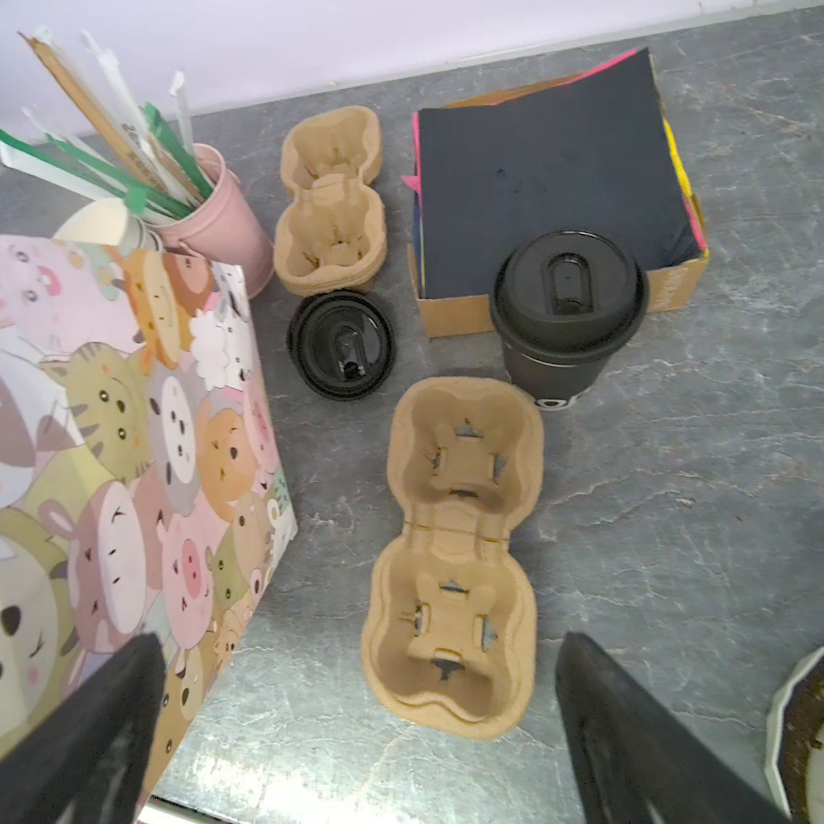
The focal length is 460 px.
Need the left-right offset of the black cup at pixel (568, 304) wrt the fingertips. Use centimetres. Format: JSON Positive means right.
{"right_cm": 12.2}

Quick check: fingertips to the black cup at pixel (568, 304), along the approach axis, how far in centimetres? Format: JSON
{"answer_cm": 20.1}

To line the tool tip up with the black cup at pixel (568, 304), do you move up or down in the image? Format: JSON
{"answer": "up"}

